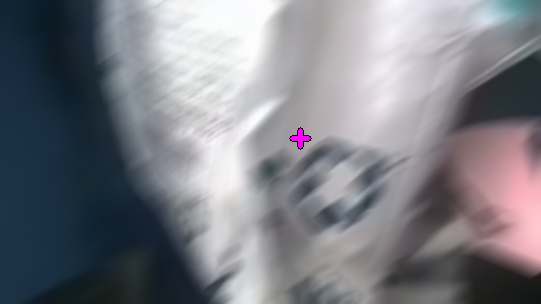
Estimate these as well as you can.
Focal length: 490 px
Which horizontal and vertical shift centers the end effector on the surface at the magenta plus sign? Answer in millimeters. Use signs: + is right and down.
(-1, -25)
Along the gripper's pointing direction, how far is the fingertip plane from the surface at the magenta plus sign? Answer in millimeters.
17
